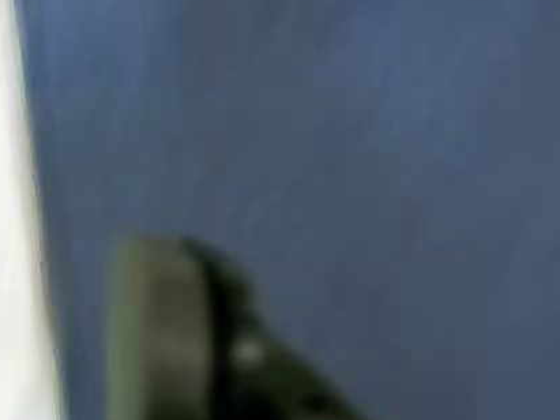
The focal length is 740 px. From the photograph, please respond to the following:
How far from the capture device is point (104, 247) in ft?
0.727

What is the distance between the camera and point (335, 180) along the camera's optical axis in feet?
0.858

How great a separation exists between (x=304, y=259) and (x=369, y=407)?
0.176 ft

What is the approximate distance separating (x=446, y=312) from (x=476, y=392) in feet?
0.097

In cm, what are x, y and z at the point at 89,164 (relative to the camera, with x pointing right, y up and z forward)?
(-5.8, 1.5, 22.4)

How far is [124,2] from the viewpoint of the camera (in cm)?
23.6

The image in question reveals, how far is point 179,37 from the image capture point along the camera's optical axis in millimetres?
242

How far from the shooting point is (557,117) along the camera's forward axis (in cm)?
30.3

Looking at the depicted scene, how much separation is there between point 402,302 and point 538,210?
0.062 m

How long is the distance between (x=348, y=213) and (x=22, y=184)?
0.108 m

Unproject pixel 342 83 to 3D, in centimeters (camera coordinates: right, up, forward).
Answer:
(1.7, 4.0, 26.6)

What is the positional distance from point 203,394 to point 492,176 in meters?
0.219

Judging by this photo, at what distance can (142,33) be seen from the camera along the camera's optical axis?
0.237 metres

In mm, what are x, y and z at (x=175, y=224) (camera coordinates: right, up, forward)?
(-33, -4, 233)

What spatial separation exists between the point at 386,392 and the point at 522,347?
0.183 feet

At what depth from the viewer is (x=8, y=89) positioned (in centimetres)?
21.6

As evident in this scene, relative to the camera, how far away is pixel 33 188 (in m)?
0.214

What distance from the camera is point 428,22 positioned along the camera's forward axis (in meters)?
0.282
